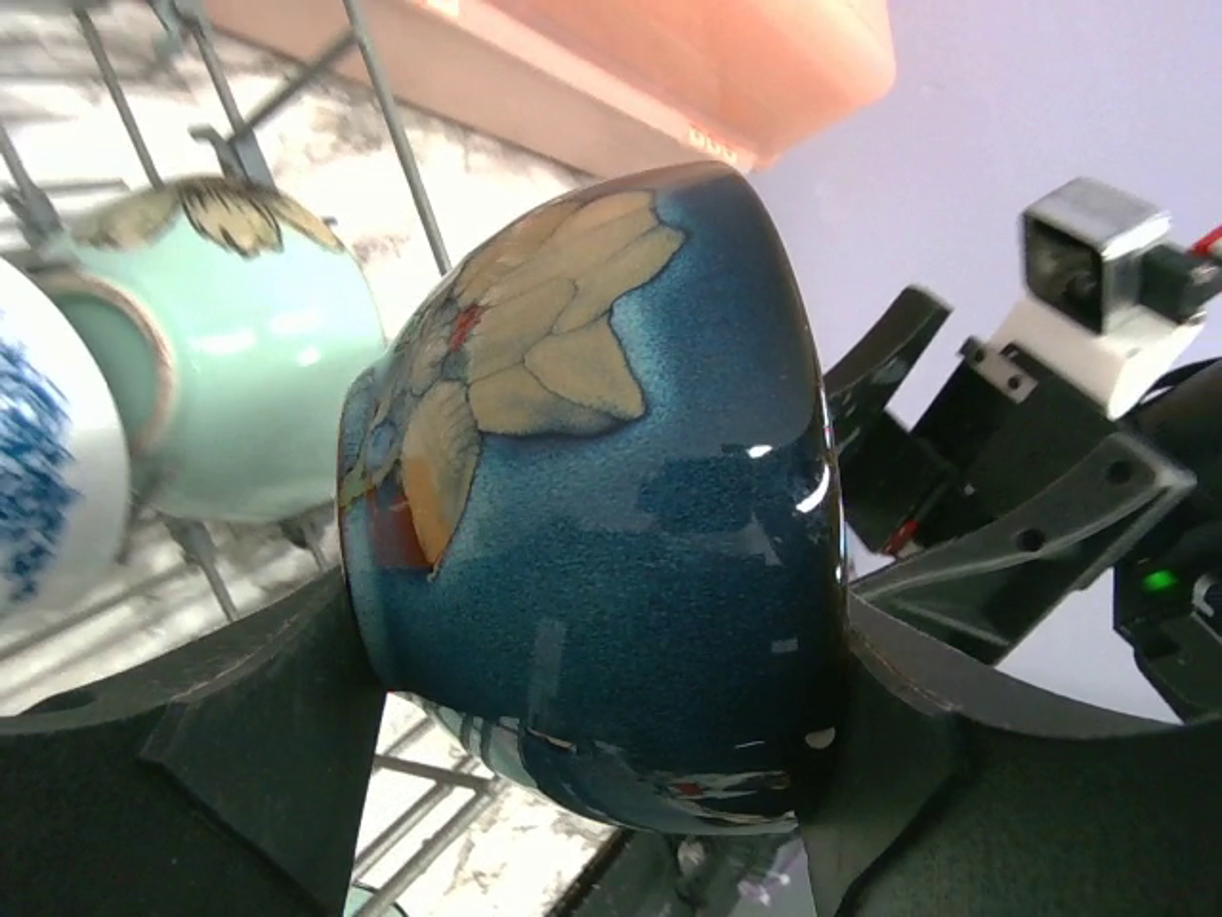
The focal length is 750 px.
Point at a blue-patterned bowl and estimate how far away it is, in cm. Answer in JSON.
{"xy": [592, 530], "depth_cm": 9.5}
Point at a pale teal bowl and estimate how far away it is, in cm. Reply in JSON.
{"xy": [222, 310], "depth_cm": 21.2}
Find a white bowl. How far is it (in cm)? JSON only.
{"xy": [65, 478], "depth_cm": 18.1}
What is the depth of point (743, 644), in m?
0.093
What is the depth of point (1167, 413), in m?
0.287
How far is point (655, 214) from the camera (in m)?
0.105
